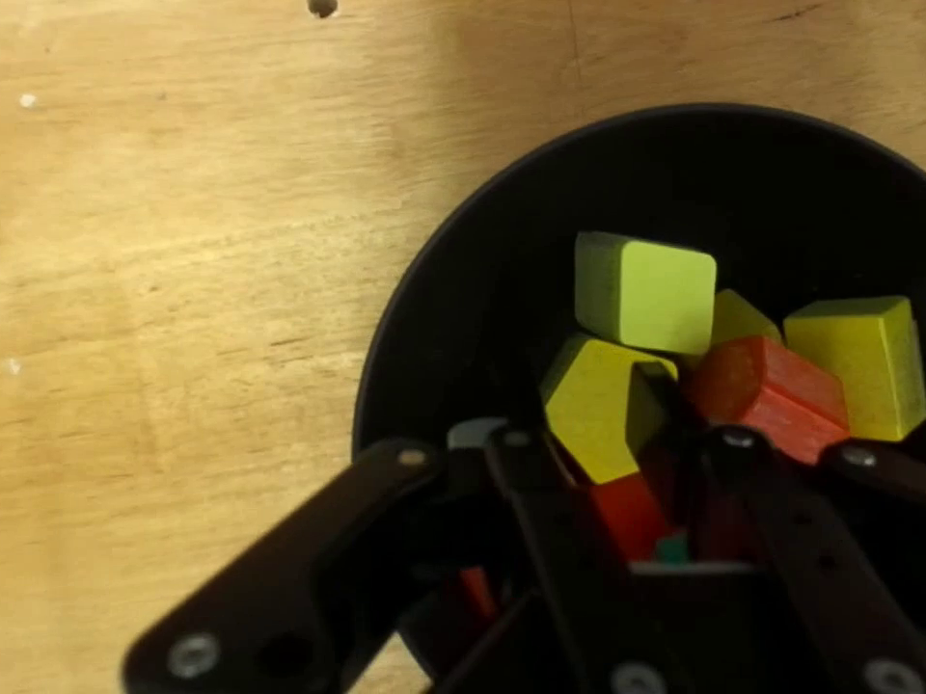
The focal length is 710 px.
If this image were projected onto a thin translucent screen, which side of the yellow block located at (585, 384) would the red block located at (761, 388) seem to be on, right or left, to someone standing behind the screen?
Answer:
Left
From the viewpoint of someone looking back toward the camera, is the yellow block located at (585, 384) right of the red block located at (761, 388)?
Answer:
Yes
